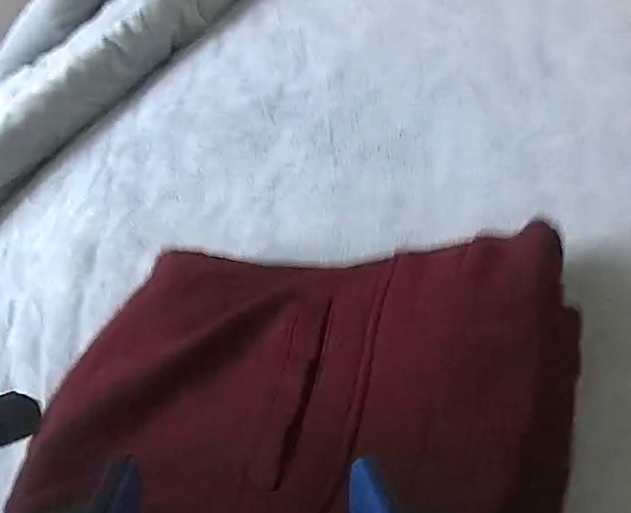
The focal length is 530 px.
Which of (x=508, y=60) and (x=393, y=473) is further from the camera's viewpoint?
(x=508, y=60)

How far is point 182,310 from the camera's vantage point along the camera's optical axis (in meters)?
0.314

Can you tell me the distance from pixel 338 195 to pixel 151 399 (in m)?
0.218

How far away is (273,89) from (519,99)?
0.292 m

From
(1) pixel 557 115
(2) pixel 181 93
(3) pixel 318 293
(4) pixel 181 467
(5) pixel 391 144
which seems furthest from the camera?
(2) pixel 181 93

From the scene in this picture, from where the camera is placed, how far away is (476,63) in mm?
447

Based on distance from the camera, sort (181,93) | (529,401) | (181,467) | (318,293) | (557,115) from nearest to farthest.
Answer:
1. (529,401)
2. (181,467)
3. (318,293)
4. (557,115)
5. (181,93)

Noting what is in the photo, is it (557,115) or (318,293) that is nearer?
(318,293)

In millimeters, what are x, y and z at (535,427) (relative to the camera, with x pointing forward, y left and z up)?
(170, -80, -57)

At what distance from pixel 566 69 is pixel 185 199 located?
373 millimetres

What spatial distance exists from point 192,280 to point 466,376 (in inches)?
7.95

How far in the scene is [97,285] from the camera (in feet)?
1.566

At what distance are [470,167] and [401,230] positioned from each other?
71 mm

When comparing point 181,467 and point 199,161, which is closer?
point 181,467

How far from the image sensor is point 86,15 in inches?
37.07

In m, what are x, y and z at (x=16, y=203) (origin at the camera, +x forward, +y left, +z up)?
(0.719, 0.451, 0.095)

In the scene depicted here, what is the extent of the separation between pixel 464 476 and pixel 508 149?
262 mm

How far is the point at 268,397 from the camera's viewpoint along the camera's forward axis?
0.788ft

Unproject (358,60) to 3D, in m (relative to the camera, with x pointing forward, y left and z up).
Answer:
(0.538, -0.050, 0.209)

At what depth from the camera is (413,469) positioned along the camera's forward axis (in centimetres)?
17.9

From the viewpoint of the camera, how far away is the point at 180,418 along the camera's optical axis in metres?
0.253

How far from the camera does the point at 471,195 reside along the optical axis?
1.148 feet

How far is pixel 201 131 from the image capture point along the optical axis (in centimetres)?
59.4
